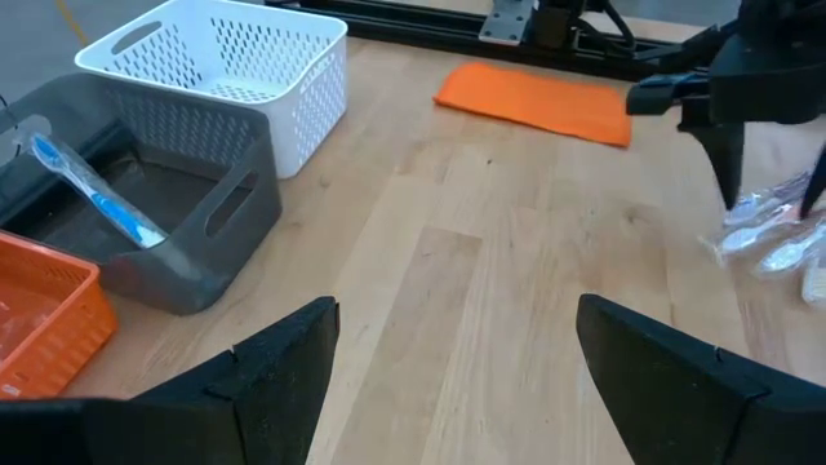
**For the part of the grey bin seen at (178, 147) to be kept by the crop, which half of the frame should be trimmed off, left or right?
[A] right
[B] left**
A

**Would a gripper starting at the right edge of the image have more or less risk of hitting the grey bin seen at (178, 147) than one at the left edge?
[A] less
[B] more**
A

